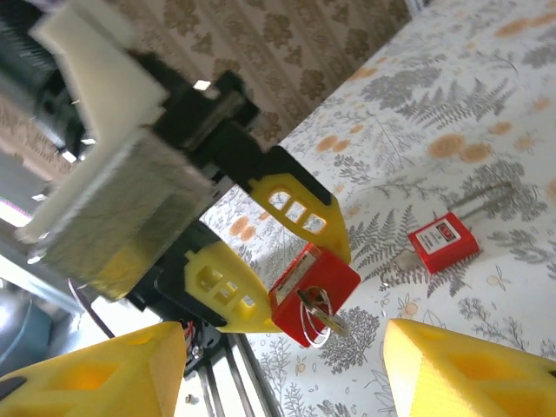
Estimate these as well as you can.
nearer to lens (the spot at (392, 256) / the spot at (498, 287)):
spot at (498, 287)
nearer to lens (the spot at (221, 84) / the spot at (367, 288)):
spot at (221, 84)
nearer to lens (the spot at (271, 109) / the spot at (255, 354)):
spot at (255, 354)
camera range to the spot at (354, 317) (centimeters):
32
